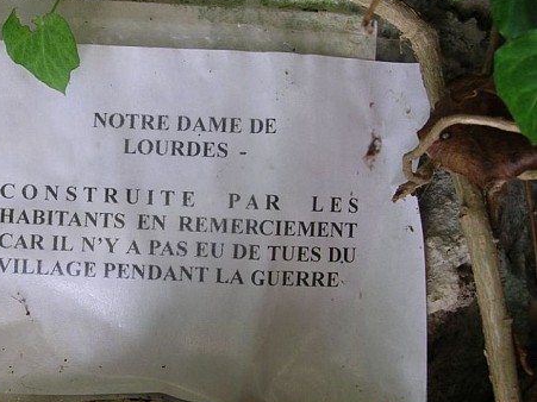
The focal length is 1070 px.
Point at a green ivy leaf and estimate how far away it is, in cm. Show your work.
Pixel: (43, 48)
Edge pixels: (8, 17), (70, 73)
Apparent size = √((70 - 8)² + (73 - 17)²) = 84 px
Real size ≈ 4.9 cm
Depth = focal length · real size / apparent size = 1070 · 4.9 / 84 = 62.4 cm
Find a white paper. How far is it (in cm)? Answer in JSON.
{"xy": [164, 238], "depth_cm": 66.2}
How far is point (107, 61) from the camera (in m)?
0.664
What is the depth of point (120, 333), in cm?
66.0
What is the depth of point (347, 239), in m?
0.662
